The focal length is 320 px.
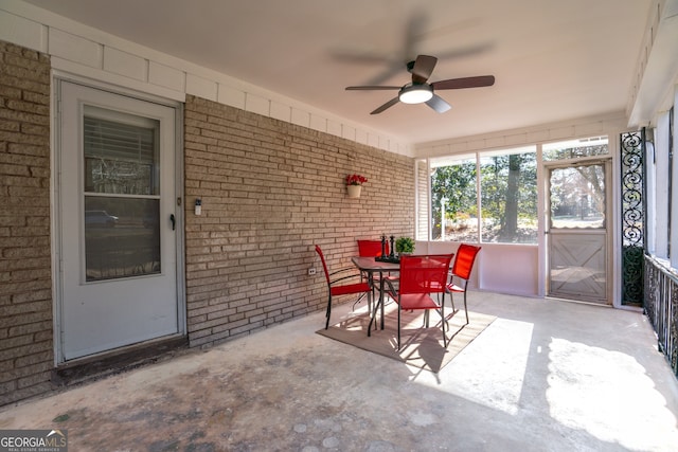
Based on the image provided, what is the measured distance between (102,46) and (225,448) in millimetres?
3184

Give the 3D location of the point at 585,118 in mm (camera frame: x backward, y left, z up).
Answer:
(-4793, -3725, 1634)

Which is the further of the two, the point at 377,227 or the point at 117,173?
the point at 377,227

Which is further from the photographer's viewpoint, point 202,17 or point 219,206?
point 219,206

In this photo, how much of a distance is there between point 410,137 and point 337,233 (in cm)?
258

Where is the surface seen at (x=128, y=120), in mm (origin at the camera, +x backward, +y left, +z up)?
(-2906, 1928, 971)

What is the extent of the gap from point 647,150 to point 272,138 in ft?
16.0

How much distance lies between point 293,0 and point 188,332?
3049 mm

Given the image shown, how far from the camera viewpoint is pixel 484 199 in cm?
573

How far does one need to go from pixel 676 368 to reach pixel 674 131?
1.97 metres

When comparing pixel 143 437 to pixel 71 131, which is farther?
pixel 71 131

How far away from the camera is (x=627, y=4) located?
2.28m

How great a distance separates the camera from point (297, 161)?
165 inches

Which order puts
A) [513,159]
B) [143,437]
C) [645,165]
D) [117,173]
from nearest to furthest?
[143,437], [117,173], [645,165], [513,159]

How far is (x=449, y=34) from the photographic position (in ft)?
8.66

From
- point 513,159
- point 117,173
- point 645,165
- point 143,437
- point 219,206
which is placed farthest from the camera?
point 513,159

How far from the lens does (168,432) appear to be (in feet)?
6.34

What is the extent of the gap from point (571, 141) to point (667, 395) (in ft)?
12.8

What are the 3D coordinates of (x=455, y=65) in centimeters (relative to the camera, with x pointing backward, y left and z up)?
(-316, -116, 161)

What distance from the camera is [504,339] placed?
3381 mm

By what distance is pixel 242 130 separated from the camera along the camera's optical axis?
11.7 ft

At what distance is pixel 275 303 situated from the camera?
12.9 feet

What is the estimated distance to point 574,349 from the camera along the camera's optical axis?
308 cm
